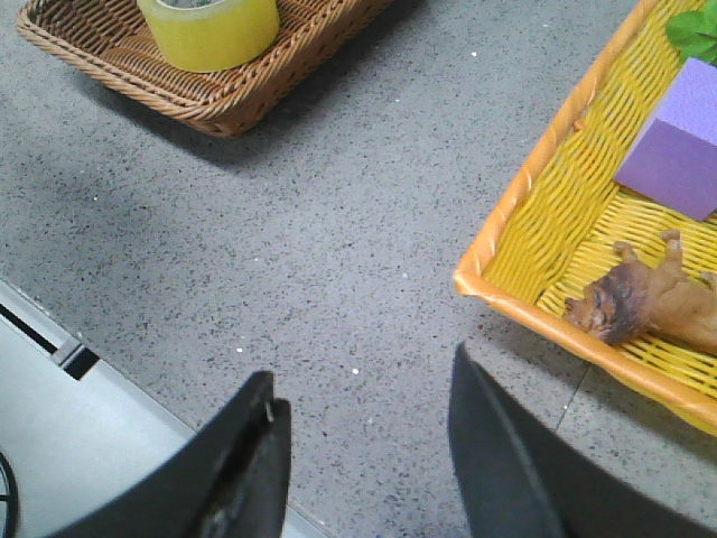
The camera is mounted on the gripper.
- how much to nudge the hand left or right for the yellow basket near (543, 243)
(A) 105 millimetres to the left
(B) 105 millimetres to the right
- (B)
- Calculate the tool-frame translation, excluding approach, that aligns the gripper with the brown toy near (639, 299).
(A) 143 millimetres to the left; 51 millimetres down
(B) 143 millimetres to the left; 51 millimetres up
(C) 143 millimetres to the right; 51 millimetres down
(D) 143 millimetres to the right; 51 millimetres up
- (C)
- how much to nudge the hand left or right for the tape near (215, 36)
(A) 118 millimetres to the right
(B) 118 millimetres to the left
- (B)
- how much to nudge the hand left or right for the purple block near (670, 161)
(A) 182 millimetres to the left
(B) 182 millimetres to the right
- (B)
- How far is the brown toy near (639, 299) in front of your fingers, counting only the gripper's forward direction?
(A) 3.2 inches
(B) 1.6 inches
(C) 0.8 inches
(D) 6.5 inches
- (D)
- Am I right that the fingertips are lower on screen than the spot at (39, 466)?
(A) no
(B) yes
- (A)
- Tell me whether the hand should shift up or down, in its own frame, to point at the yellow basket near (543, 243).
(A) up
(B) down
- (B)
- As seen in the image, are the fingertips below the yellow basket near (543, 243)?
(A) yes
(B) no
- (A)
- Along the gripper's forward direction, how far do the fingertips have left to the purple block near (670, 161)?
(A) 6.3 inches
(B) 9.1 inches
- (B)
